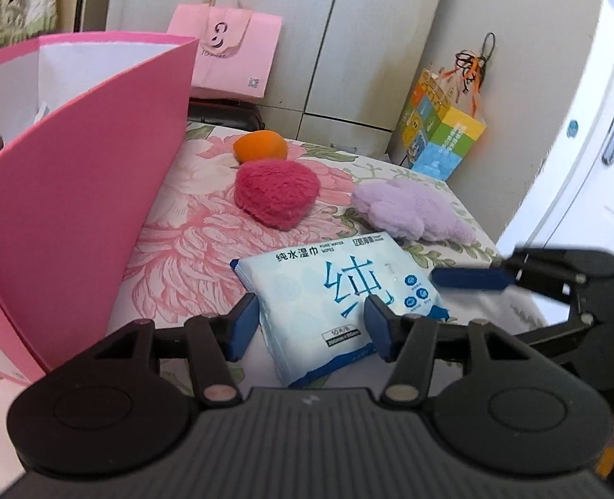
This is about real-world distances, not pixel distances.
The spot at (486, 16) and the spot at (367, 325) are 90.2 cm apart.
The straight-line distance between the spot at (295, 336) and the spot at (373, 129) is 103.1 cm.
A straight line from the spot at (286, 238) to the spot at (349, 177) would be 13.7 cm long.
